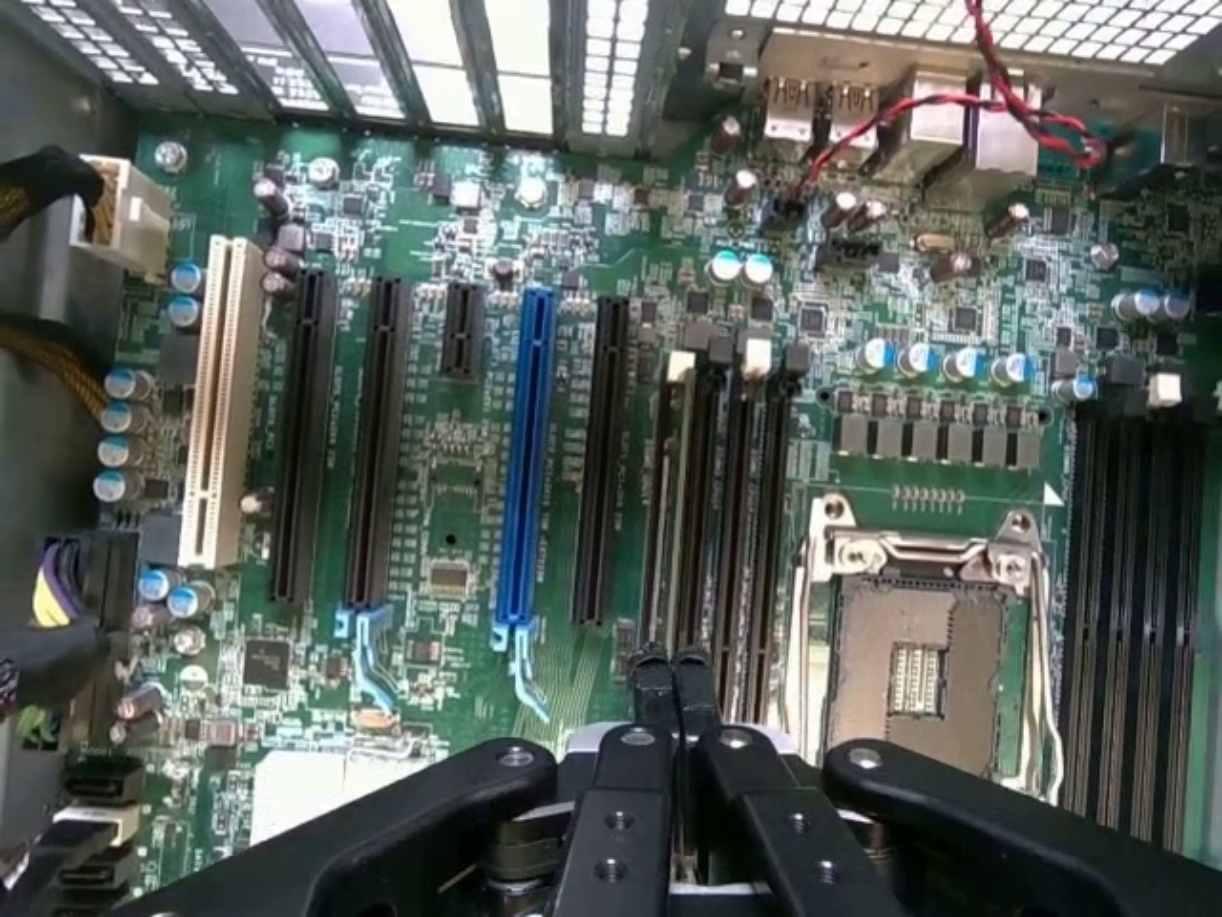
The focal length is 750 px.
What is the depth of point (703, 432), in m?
0.212
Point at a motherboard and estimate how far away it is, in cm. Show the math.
Position in the image: (489, 421)
Opposite edges: (103, 503), (1071, 517)
Apparent size = sqrt((1071 - 103)^2 + (517 - 503)^2) = 968 px
Real size: about 27.7 cm
Distance = focal length * real size / apparent size = 750 * 27.7 / 968 = 21.5 cm
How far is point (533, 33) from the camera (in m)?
0.164
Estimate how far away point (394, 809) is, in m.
0.090
